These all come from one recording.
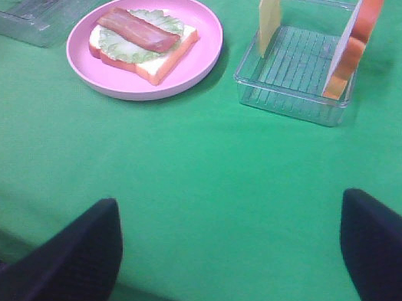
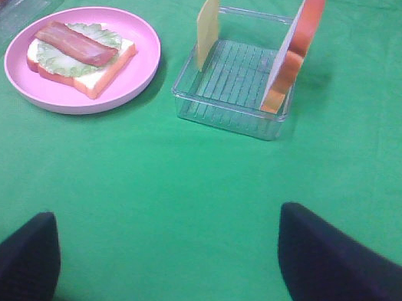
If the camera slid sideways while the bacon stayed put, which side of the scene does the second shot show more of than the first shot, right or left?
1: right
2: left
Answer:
1
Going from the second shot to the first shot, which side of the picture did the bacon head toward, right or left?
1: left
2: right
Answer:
2
